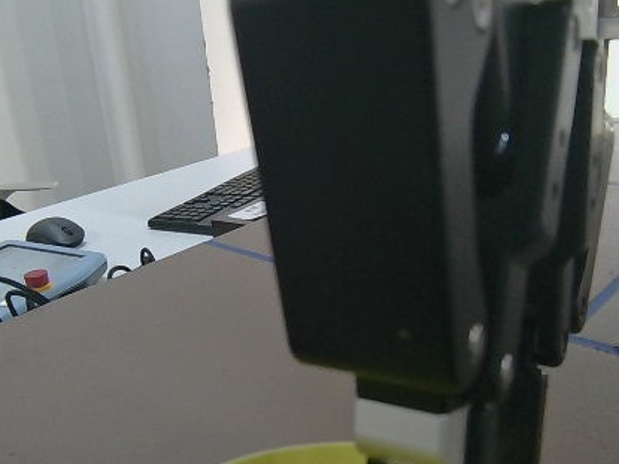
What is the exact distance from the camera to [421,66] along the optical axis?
96 mm

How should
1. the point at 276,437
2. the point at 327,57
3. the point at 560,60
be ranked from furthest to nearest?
the point at 276,437 > the point at 560,60 > the point at 327,57

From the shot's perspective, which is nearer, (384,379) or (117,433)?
(384,379)

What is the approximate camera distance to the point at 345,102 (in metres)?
0.102

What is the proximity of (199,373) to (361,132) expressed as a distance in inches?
16.20

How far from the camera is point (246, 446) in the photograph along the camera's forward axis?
404 millimetres

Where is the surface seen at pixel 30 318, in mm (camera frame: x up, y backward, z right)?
(-75, -595, -244)

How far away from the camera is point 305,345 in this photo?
123 mm

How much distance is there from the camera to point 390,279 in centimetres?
11.2

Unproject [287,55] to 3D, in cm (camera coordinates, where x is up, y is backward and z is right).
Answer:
(2.6, -10.3, -0.3)

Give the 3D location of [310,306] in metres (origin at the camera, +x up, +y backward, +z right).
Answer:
(-0.013, -0.120, 0.000)

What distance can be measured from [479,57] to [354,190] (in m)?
0.027

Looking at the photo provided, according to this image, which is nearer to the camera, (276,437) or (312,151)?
(312,151)

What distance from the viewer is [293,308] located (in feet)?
0.399

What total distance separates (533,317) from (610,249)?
526 mm

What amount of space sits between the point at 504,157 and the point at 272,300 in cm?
48.5

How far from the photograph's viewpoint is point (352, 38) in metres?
0.098

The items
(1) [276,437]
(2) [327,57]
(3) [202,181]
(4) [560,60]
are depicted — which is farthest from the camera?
(3) [202,181]

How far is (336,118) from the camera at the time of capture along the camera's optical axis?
4.10 inches

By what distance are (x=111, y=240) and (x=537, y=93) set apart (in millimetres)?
1041

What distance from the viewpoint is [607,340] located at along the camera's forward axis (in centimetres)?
49.2

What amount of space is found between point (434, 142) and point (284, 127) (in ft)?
0.077

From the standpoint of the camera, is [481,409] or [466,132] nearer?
[466,132]
